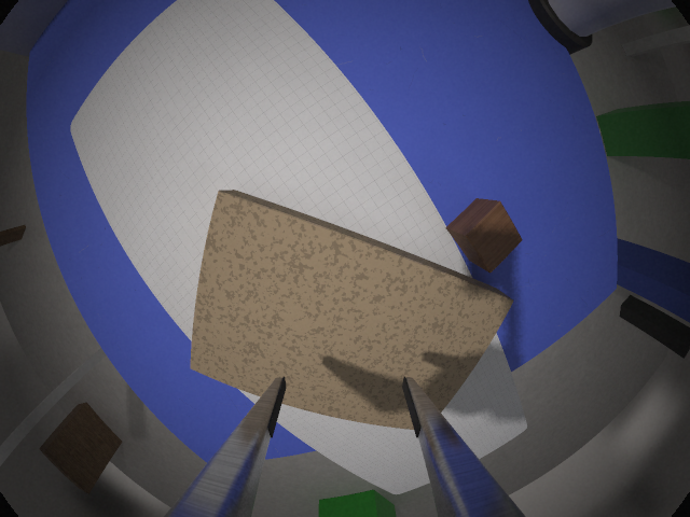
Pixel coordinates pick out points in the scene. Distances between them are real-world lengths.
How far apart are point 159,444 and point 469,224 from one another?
2811 mm

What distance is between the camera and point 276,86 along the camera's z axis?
15.5 centimetres

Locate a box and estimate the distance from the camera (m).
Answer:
[333,315], 0.170 m

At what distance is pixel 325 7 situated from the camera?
0.136 m

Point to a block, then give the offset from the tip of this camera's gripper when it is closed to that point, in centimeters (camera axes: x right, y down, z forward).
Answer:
[485,233], offset (9.2, -8.7, 1.7)

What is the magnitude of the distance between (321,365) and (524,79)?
0.984ft

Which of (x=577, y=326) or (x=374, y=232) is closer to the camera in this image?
(x=374, y=232)

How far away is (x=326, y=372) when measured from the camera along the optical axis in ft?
0.599

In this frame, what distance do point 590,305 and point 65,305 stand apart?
2.616 meters

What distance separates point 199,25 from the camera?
5.21 inches

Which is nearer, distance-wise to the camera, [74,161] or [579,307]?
[74,161]

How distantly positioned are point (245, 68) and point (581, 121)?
32.0cm

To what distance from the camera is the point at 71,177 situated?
0.158 meters

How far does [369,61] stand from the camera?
15.2cm

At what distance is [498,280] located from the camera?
200 millimetres

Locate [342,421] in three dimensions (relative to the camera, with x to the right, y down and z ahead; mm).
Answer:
(-3, 173, 237)

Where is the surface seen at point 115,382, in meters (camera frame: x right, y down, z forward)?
(-1.793, 0.975, 1.293)

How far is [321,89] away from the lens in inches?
6.19

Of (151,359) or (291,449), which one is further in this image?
(291,449)
